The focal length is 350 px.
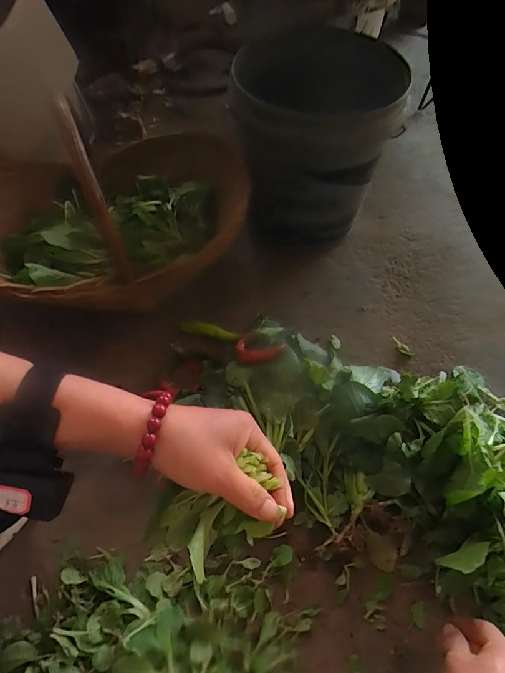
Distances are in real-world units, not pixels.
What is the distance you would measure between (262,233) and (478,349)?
0.412 meters

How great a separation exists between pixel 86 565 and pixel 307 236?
0.602m

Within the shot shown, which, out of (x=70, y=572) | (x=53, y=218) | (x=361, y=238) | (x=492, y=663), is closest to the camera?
(x=492, y=663)

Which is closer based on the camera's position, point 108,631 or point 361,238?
point 108,631

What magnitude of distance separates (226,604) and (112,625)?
5.10 inches

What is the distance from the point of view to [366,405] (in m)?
0.475

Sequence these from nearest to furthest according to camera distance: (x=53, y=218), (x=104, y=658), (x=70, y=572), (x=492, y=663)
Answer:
(x=492, y=663) → (x=104, y=658) → (x=70, y=572) → (x=53, y=218)

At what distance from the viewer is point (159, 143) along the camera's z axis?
0.600 m

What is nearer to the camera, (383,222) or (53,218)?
(53,218)

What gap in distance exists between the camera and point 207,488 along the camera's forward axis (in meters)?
0.234

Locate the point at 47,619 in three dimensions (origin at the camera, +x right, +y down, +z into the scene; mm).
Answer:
(-245, 338, 419)

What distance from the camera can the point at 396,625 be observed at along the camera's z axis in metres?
0.409

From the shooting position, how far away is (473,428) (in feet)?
1.347

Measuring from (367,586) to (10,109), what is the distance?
35.29 inches

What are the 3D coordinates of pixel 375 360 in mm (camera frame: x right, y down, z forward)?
(203, 40, 579)

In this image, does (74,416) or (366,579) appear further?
(366,579)

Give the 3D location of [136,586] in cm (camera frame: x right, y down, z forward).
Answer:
(-14.3, 30.8, 43.2)

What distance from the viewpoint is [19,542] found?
0.463 metres

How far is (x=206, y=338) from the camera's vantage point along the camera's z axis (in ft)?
1.927

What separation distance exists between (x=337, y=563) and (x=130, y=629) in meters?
0.250

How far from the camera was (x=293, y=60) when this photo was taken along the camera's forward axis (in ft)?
1.927

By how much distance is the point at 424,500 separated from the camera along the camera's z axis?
1.415 ft

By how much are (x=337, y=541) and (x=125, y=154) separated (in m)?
0.684
